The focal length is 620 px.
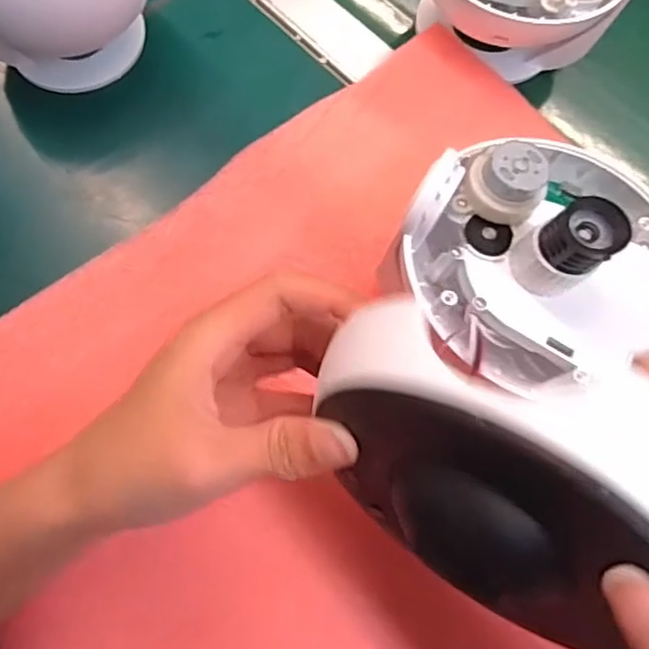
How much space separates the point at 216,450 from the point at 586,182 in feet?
0.716

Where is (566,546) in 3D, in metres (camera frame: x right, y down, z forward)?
(0.056, 0.051, 0.182)

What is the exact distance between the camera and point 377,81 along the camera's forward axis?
1.249 ft

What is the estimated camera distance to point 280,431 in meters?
0.214

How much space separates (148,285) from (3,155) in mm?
142

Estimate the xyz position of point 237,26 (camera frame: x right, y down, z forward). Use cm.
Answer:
(-6.0, -21.1, 39.7)

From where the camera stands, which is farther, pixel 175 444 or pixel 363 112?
pixel 363 112

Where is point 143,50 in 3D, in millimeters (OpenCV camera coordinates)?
(-123, -188, 380)

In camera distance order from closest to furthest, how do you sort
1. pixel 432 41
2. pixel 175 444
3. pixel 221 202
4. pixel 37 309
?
1. pixel 175 444
2. pixel 37 309
3. pixel 221 202
4. pixel 432 41

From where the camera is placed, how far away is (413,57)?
38.6 centimetres

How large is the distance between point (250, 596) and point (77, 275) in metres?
0.175

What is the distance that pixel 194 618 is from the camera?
290mm

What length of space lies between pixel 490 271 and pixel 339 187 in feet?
0.371

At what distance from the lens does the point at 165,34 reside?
0.384 metres

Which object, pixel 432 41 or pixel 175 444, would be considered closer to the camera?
pixel 175 444

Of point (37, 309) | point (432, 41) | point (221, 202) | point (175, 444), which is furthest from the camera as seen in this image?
point (432, 41)

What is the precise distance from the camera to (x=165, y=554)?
29.0 cm

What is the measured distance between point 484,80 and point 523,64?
41 millimetres

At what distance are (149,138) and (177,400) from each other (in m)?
0.245

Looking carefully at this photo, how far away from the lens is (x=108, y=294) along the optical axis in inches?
12.92

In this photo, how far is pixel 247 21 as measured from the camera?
0.398 metres

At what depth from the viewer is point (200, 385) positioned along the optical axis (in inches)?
8.50
